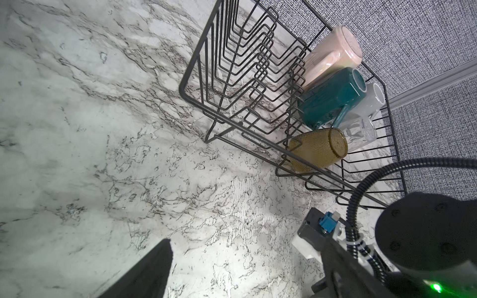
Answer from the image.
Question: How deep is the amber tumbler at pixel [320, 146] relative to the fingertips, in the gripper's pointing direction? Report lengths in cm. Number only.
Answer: 18.3

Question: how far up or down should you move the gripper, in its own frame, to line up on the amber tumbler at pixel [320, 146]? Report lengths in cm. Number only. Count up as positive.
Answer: -2.4

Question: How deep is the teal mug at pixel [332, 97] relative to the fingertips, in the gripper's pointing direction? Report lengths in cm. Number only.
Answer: 26.0

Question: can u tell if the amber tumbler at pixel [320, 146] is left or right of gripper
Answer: right

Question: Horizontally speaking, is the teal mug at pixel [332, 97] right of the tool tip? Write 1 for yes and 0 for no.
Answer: 1

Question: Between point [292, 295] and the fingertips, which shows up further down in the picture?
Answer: point [292, 295]

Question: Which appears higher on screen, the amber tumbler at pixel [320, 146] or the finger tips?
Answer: the amber tumbler at pixel [320, 146]

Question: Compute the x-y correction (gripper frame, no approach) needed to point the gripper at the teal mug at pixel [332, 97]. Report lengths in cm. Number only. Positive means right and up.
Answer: (16.7, 3.5)

